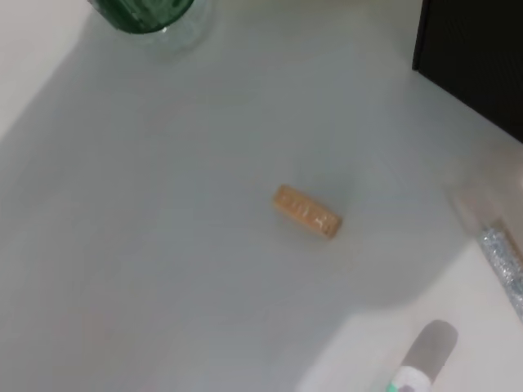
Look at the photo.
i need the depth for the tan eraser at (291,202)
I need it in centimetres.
23.3
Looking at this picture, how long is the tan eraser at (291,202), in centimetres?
3.4
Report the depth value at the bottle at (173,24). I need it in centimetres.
25.2
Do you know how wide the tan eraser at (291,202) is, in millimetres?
12
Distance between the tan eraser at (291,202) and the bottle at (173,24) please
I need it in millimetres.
109
